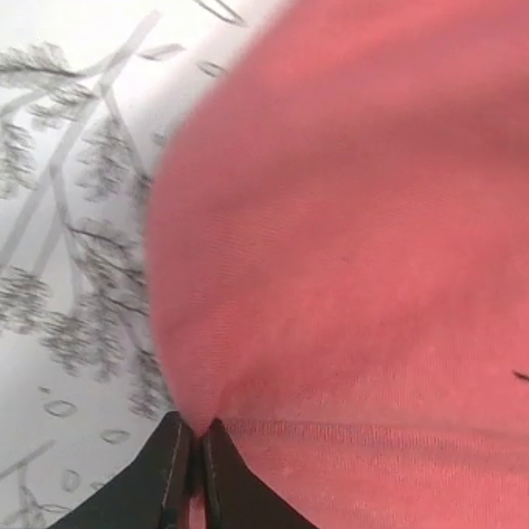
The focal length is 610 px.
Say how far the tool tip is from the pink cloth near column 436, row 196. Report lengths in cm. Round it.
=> approx. 8 cm
